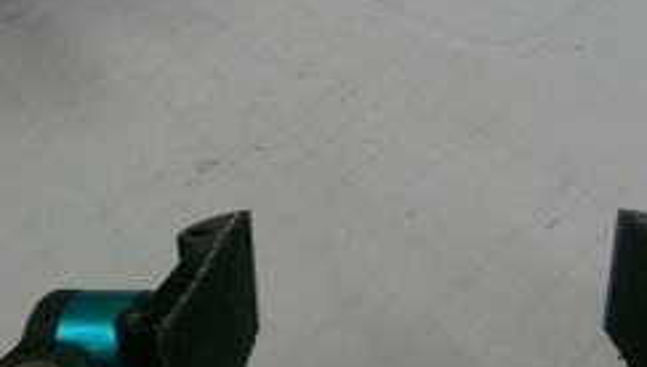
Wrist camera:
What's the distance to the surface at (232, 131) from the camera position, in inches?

About 9.2 in.

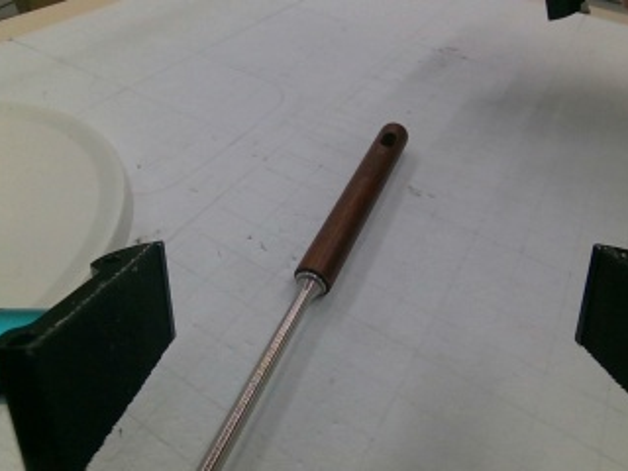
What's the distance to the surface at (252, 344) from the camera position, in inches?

About 6.8 in.

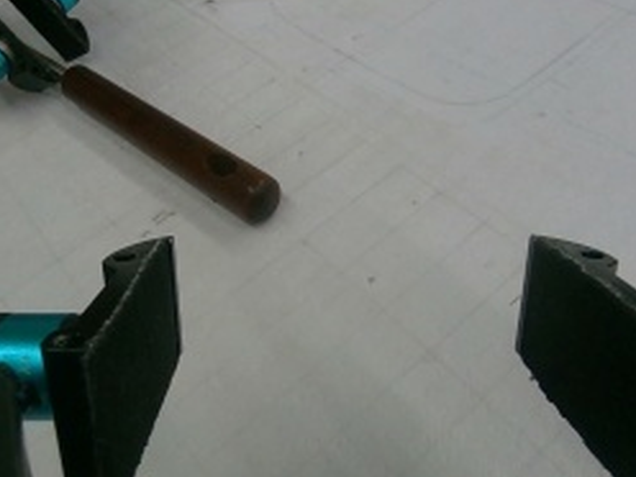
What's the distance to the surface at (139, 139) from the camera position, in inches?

About 8.7 in.

